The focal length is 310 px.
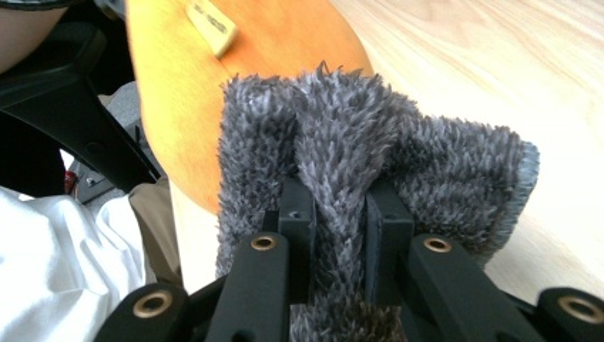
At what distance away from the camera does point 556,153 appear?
158mm

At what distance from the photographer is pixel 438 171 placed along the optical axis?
0.281 feet

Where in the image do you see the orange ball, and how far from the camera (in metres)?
[171,86], 0.126 metres

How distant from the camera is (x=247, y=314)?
50 millimetres

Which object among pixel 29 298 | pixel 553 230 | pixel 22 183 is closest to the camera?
pixel 553 230

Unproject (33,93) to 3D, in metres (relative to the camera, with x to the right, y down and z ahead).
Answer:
(-0.286, -0.083, 0.328)

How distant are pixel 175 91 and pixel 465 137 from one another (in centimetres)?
10.7

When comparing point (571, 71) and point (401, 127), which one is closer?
point (401, 127)

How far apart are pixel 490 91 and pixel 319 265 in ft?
0.562

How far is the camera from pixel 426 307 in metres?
0.061

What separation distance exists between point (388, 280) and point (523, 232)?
10.8cm

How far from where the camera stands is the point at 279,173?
87 millimetres

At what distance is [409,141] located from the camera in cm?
8.7

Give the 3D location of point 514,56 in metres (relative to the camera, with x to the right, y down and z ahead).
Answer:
(0.137, -0.074, 0.197)

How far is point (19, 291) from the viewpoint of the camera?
0.236 metres

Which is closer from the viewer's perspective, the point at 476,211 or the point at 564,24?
the point at 476,211

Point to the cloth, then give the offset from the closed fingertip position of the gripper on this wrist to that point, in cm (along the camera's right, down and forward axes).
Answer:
(440, 156), offset (3.0, -1.1, -2.7)

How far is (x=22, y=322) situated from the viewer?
22.4 cm

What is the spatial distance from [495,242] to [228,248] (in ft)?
0.261
